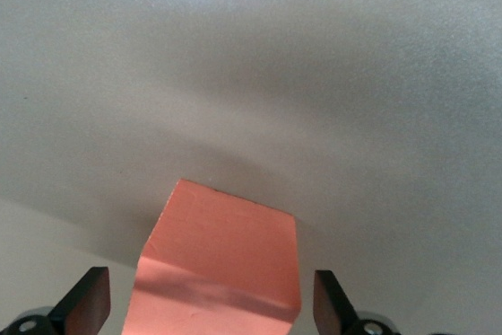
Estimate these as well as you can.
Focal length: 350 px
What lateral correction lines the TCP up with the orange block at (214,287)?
right 3 millimeters
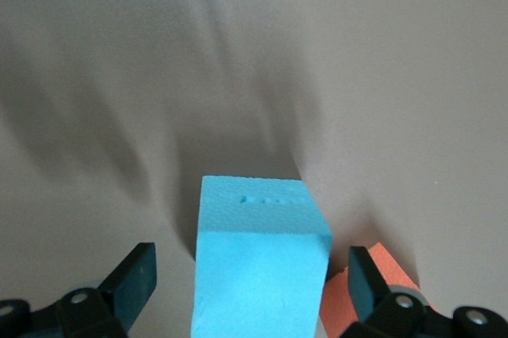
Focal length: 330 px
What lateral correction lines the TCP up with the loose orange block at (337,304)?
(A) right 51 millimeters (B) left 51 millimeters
A
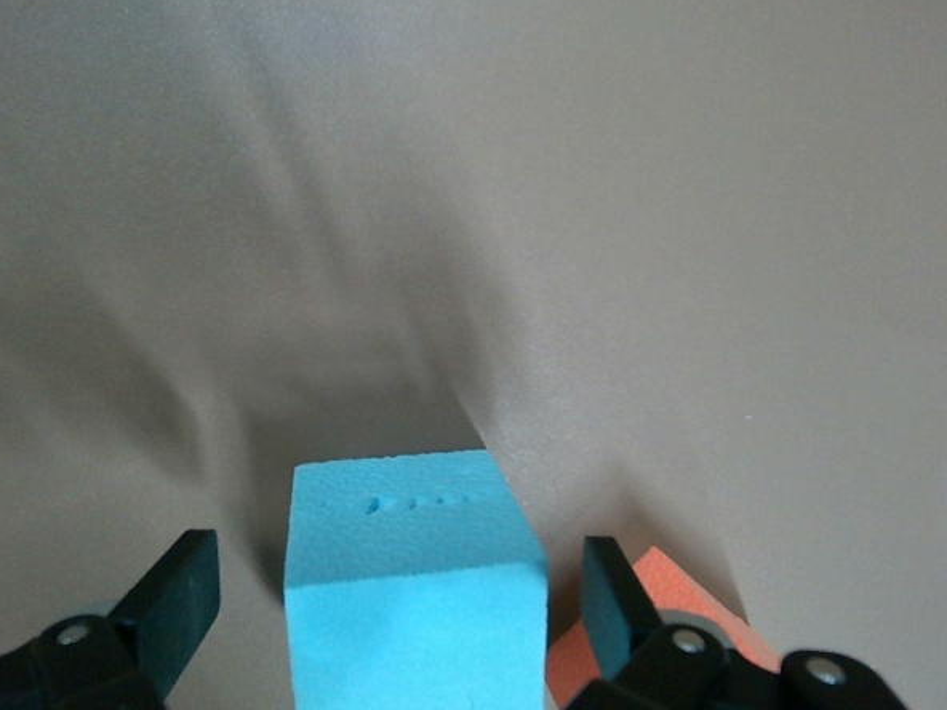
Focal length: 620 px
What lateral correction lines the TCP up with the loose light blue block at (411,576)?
right 4 millimeters
